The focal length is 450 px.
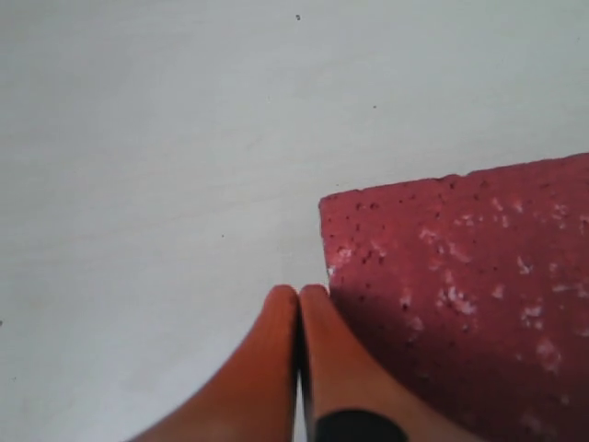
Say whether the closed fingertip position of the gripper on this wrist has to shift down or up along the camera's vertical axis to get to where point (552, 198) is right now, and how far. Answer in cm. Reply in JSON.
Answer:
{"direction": "up", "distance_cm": 3.2}

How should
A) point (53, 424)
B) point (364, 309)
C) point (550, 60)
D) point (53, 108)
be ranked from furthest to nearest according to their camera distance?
1. point (53, 108)
2. point (550, 60)
3. point (53, 424)
4. point (364, 309)

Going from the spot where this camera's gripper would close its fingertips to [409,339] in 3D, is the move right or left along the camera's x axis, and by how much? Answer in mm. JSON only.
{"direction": "right", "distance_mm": 26}

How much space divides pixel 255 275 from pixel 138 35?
162mm

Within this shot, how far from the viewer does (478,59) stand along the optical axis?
209 mm

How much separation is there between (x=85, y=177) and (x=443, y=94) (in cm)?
17.3

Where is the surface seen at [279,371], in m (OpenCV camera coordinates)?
(-0.002, 0.029, 0.077)

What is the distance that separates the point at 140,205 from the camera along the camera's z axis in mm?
209

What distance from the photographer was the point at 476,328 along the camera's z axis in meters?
0.104

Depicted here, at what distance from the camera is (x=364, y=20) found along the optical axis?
232 mm

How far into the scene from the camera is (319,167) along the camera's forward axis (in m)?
0.200

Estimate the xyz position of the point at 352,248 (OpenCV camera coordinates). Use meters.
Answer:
(0.016, 0.013, 0.122)

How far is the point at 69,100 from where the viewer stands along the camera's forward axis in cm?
24.7

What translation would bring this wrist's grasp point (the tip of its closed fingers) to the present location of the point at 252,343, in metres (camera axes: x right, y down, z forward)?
(-0.009, -0.004, -0.033)

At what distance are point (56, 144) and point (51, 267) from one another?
0.068 m

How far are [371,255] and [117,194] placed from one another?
5.58 inches

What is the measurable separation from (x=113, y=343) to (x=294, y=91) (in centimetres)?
13.7

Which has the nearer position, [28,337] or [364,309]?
[364,309]

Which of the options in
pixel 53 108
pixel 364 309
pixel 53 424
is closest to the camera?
pixel 364 309

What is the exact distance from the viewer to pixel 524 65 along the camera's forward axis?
20.3 cm

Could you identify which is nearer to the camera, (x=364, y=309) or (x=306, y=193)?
(x=364, y=309)

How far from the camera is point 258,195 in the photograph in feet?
0.657

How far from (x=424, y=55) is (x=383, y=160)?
5.9cm

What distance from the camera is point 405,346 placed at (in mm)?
107

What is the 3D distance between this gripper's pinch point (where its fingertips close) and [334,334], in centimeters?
3.2

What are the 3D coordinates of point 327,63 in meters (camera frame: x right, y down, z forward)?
(0.017, -0.067, 0.224)

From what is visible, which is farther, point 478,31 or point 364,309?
point 478,31
